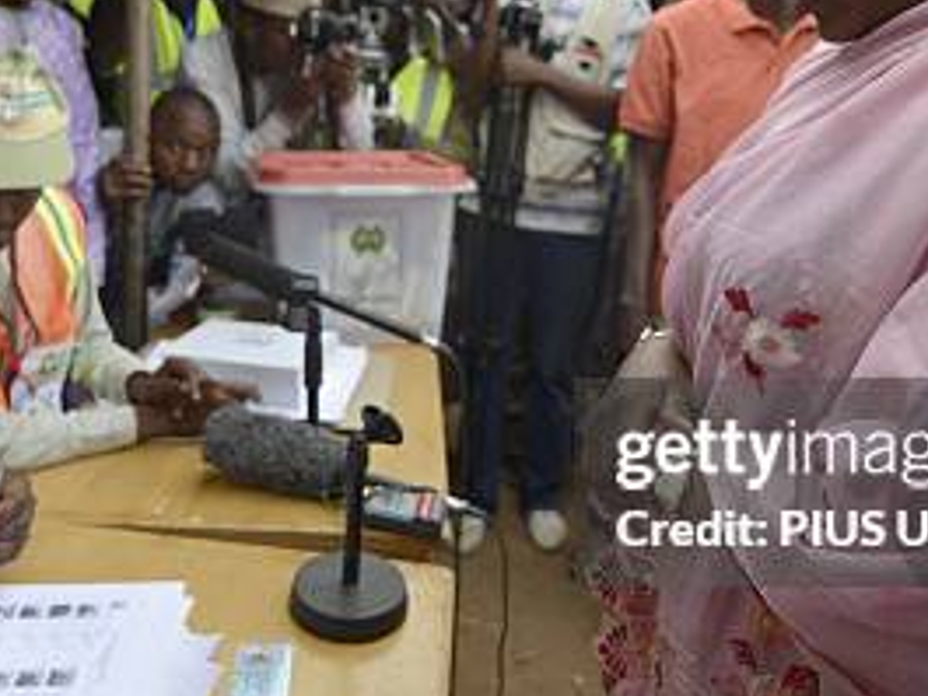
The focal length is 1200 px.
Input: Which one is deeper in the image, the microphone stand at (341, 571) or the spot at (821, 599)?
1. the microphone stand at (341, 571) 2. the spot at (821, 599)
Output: 1
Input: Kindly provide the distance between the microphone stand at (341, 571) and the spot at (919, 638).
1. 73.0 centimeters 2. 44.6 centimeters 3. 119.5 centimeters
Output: 2
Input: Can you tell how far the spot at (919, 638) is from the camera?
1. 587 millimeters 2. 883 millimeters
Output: 1
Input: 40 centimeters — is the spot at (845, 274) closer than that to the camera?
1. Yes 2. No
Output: 2
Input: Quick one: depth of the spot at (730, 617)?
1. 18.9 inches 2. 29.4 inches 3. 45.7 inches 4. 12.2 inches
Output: 2
